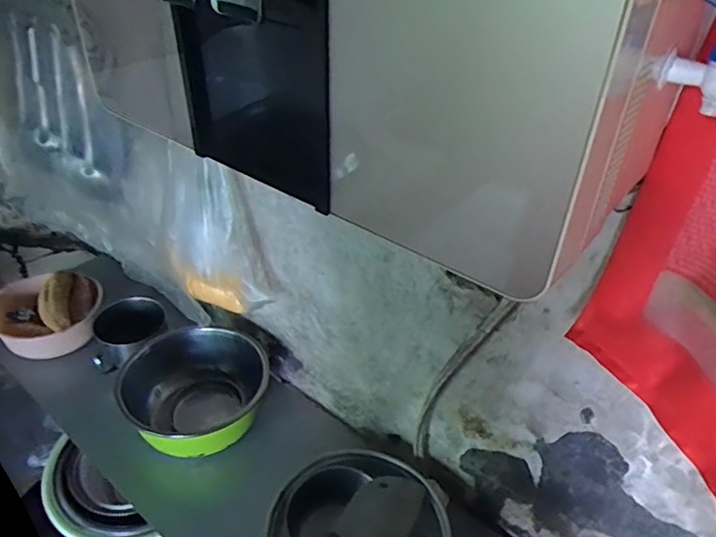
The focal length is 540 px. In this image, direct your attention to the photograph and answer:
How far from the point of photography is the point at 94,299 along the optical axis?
1139 mm

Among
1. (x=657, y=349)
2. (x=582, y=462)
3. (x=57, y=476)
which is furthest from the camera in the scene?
(x=57, y=476)

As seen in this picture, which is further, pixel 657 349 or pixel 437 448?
pixel 437 448

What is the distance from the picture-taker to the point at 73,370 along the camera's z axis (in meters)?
1.107

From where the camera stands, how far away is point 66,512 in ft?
3.130

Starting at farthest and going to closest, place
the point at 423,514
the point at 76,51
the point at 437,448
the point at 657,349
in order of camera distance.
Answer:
the point at 76,51 > the point at 437,448 > the point at 423,514 > the point at 657,349

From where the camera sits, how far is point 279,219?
0.875m

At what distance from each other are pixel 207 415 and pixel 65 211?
2.024ft

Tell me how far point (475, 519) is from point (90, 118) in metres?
1.041

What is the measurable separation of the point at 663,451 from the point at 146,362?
2.835 feet

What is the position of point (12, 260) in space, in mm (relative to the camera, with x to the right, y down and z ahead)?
(-957, -22, 1498)

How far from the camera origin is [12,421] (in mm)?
1136

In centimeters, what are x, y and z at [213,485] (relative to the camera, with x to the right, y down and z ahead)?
(-25.5, 38.4, 95.6)

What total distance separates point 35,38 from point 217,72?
0.976 metres

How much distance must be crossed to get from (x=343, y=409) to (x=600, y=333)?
56.0cm

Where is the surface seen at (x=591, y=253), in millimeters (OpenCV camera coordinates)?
(243, -15, 561)

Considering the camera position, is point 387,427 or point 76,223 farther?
point 76,223

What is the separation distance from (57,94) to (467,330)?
109.6 cm

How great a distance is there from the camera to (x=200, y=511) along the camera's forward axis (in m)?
0.955

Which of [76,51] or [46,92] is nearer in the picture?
[76,51]

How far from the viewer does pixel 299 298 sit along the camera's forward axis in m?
0.951

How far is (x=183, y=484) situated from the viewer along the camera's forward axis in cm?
96.0

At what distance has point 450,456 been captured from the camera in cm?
85.2
